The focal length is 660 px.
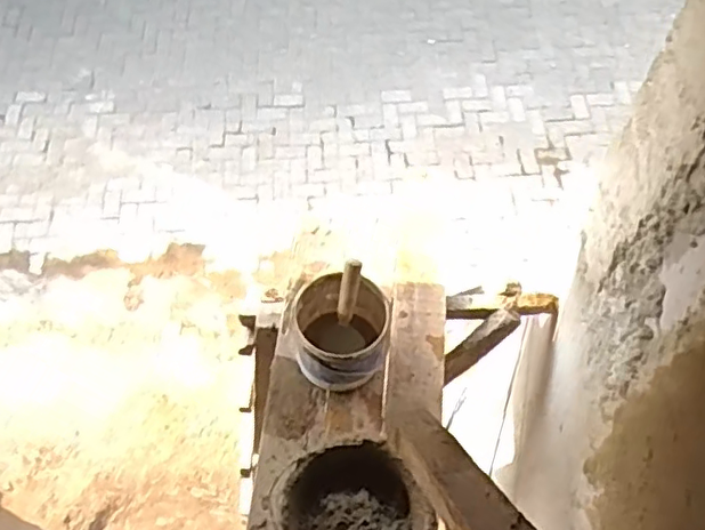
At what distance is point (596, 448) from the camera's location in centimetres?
122.8

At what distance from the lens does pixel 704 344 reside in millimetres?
852

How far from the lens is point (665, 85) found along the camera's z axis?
99.4 centimetres

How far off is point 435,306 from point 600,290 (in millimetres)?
344

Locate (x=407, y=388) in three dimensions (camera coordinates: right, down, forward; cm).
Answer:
(11.3, 25.3, 135.0)

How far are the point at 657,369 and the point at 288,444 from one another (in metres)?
0.688

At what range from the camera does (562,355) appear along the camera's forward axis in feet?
4.777

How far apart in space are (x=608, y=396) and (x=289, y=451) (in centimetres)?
60.6

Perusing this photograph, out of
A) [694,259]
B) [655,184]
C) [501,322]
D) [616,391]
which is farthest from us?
[501,322]

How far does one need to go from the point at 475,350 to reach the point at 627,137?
0.616m

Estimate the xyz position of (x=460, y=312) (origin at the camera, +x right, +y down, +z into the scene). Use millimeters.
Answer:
(246, 108, 1506)

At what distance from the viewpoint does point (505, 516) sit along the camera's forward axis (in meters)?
0.593

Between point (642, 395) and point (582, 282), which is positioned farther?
point (582, 282)

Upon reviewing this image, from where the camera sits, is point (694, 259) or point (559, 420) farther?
point (559, 420)

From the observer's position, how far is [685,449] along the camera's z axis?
35.12 inches

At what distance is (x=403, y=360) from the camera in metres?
1.360

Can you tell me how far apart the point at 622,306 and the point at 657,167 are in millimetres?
256

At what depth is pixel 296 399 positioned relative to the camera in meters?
1.332

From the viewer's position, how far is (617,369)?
114.7 centimetres

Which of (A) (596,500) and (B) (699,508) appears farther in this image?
(A) (596,500)

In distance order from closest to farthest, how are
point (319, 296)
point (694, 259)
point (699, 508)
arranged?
point (699, 508) < point (694, 259) < point (319, 296)

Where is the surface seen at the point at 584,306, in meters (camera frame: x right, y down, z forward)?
(0.464, 0.083, 1.320)

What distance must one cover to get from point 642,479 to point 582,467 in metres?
0.293
